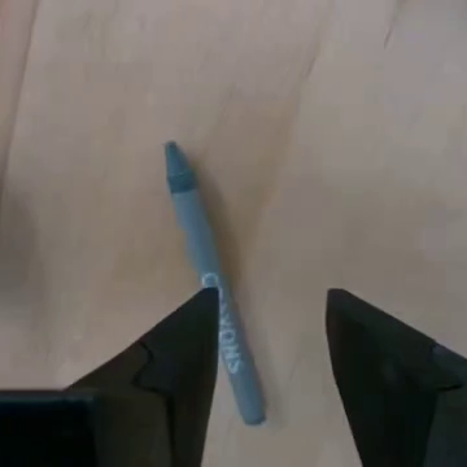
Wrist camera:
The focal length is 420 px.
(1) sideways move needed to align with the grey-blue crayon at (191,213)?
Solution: For the fingers to line up with the grey-blue crayon at (191,213), the hand should shift 2.5cm left.
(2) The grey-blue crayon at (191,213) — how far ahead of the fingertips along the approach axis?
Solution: In the pointing direction, the distance still to close between the jaws and the grey-blue crayon at (191,213) is 2.6cm.
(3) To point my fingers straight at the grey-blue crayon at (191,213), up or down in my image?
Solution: To aim directly at the grey-blue crayon at (191,213), the end effector must shift, in its own camera frame, up.
